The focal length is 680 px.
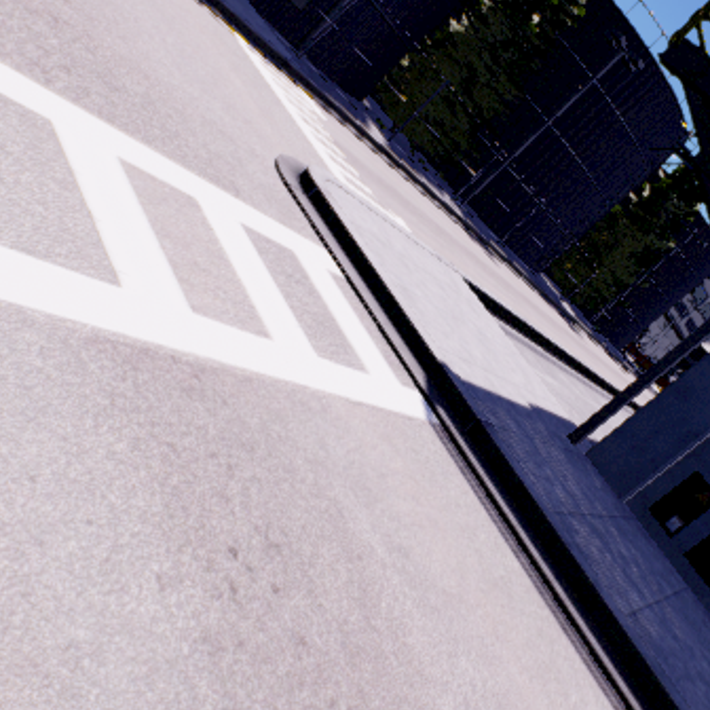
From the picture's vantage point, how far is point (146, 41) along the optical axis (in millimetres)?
9434

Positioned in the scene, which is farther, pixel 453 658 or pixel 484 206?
pixel 484 206

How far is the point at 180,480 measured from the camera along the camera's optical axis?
3.65 metres

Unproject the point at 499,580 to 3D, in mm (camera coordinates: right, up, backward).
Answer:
(1236, -1887, -5582)

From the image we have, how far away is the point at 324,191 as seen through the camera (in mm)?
9738

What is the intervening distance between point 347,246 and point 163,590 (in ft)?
21.7

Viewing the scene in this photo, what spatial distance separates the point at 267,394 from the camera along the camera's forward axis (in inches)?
195

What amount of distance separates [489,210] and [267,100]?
999 inches

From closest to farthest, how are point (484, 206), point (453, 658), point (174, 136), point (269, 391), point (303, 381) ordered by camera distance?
point (453, 658) → point (269, 391) → point (303, 381) → point (174, 136) → point (484, 206)

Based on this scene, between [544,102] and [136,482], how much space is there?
35.3m

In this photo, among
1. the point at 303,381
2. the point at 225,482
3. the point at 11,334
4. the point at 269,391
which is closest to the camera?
the point at 11,334

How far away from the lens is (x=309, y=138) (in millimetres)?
13697

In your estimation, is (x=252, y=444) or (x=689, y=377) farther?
(x=689, y=377)

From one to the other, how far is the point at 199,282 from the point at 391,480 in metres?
2.14

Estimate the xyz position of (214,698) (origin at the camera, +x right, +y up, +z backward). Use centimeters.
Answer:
(-53, -137, -286)

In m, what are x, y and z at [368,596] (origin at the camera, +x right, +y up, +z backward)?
(0.11, -1.44, -4.08)

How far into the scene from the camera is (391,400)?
671cm

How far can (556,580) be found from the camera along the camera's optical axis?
6.34 metres

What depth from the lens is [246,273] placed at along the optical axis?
6259 mm

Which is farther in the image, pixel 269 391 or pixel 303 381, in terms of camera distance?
pixel 303 381

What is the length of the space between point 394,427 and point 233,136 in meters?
5.11

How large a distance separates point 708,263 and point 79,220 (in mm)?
58304

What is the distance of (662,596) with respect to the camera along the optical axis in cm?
806
